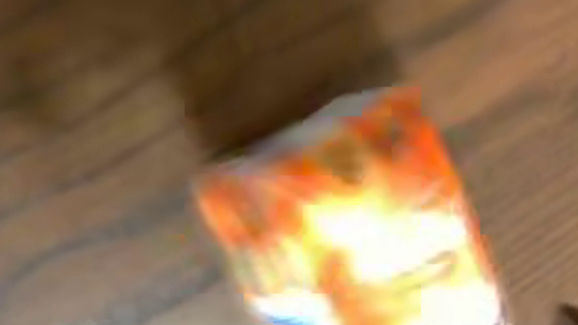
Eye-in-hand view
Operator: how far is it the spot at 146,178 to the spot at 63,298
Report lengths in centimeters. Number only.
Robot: 3.5
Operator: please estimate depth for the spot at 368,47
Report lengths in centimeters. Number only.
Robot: 16.2
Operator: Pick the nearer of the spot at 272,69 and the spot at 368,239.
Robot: spot at 368,239
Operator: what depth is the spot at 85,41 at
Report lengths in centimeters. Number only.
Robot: 14.1
